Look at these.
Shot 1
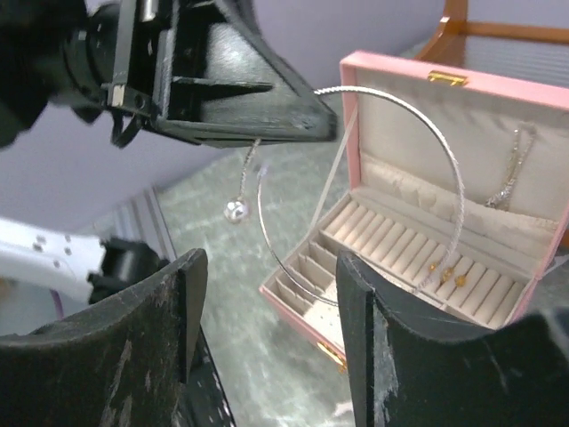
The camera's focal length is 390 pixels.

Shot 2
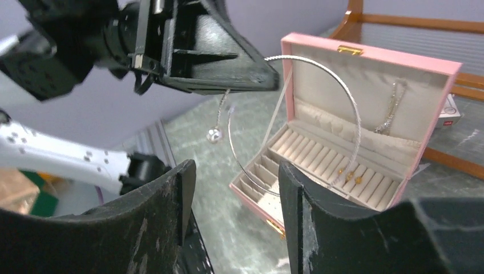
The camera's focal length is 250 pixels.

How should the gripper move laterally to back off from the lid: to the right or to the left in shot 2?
left

